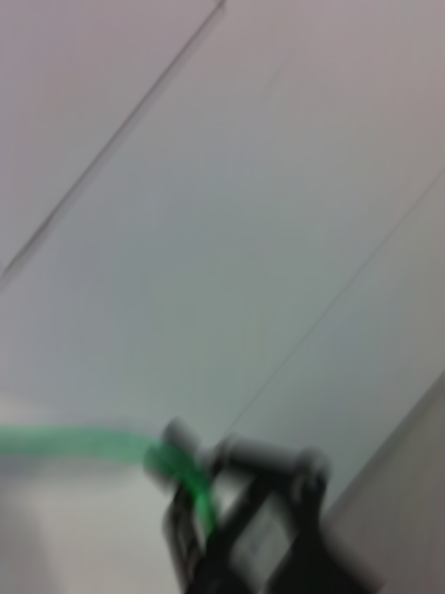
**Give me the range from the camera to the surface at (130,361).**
Depth: 23.4 inches.

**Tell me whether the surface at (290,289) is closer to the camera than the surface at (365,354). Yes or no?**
Yes.

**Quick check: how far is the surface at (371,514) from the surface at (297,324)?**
~12.4 inches

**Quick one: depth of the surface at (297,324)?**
It's about 26.9 inches away.

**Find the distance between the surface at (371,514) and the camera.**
Maybe 31.2 inches.

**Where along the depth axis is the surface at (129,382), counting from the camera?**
It's roughly 23.9 inches from the lens.

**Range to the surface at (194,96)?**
Maybe 19.2 inches.

